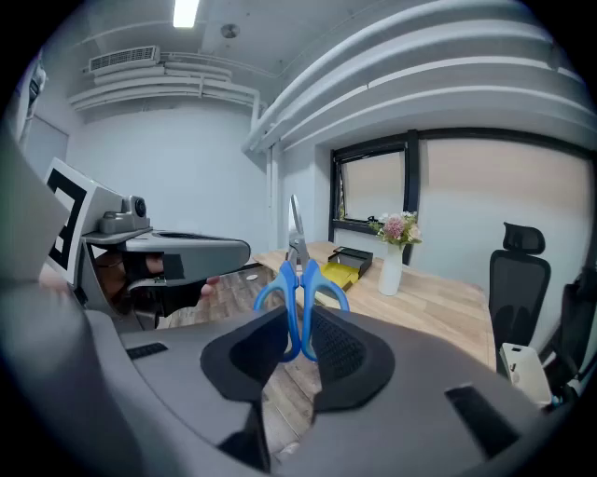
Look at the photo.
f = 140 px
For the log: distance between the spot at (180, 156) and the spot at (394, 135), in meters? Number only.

2.504

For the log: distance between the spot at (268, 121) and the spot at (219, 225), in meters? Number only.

1.512

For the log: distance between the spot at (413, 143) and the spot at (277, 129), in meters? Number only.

1.375

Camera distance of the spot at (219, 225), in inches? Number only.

75.0

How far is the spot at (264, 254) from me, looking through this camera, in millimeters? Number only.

1093

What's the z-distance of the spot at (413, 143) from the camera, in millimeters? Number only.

832

